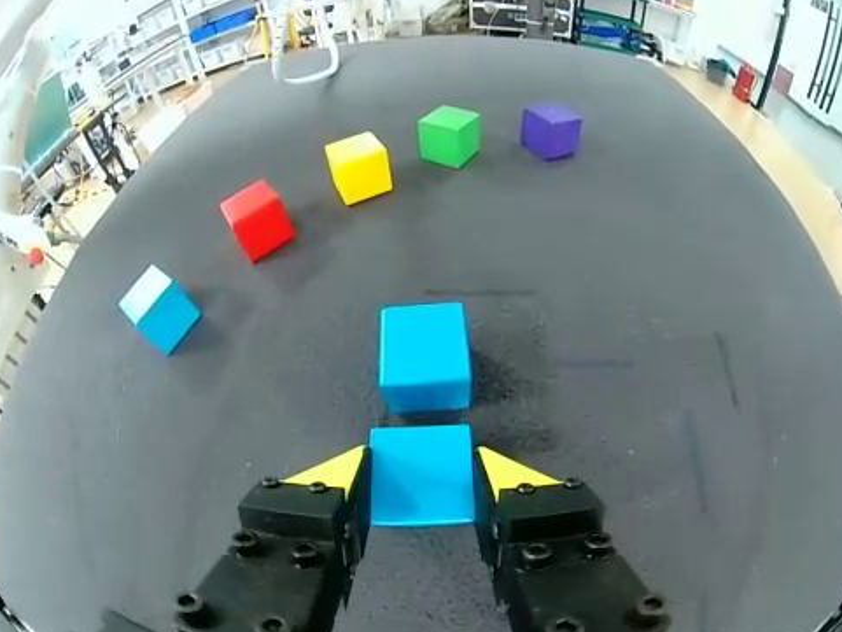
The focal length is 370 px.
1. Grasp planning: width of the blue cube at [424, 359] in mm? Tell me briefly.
In reality, the blue cube at [424, 359] is 30 millimetres wide.
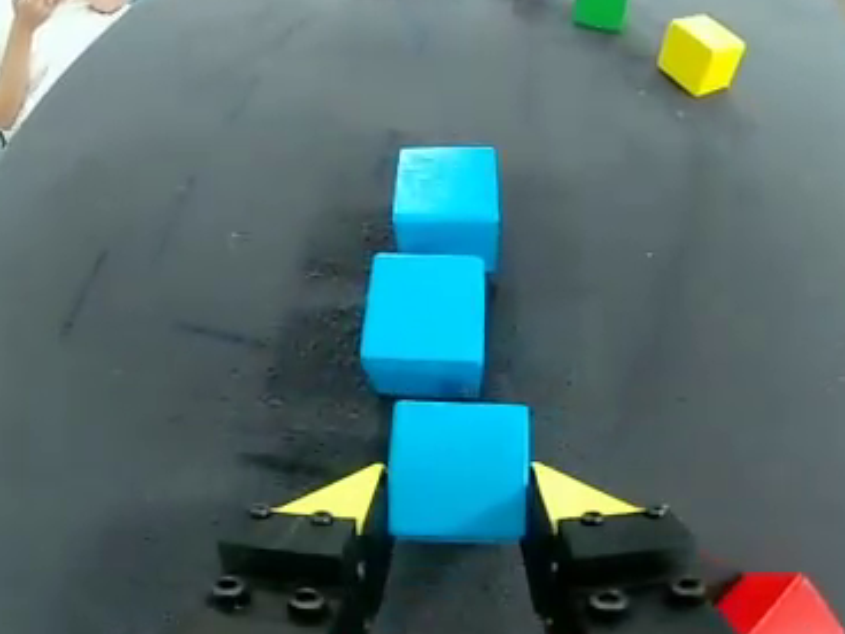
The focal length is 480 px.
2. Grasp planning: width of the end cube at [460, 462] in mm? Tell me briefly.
In reality, the end cube at [460, 462] is 32 millimetres wide.
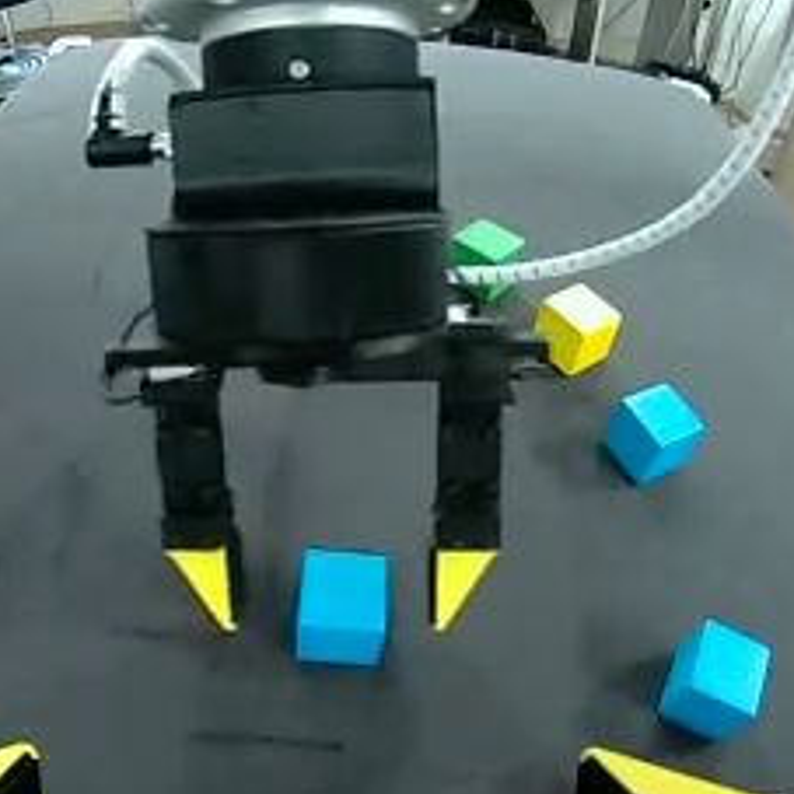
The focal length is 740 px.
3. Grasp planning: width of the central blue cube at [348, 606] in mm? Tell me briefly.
In reality, the central blue cube at [348, 606] is 32 millimetres wide.
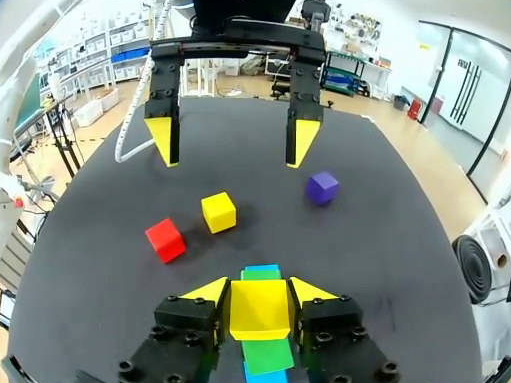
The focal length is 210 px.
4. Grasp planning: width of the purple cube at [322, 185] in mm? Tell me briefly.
In reality, the purple cube at [322, 185] is 45 millimetres wide.
